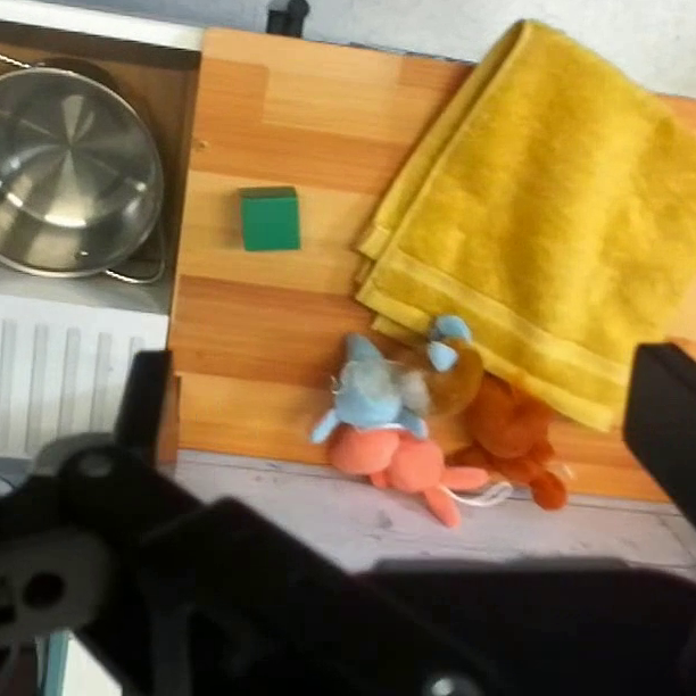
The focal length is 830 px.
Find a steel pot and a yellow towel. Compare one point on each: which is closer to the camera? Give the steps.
Steel pot: at (52, 167), depth ≈ 51.3 cm
Yellow towel: at (554, 218), depth ≈ 45.2 cm
Compare the depths: 45.2 < 51.3
Closer to the camera: yellow towel
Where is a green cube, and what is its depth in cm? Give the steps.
Location: (271, 221)
Edge pixels: (268, 186), (271, 251)
Apparent span = √((271 − 268)² + (251 − 186)²) = 65 px
Physical span ≈ 3.5 cm
Depth = focal length × physical span / apparent span = 830 × 3.5 / 65 = 44.7 cm
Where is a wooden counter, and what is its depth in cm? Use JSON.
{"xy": [268, 332], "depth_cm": 48.5}
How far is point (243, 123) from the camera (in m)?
0.45
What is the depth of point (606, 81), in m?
0.44
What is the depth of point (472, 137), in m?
0.44
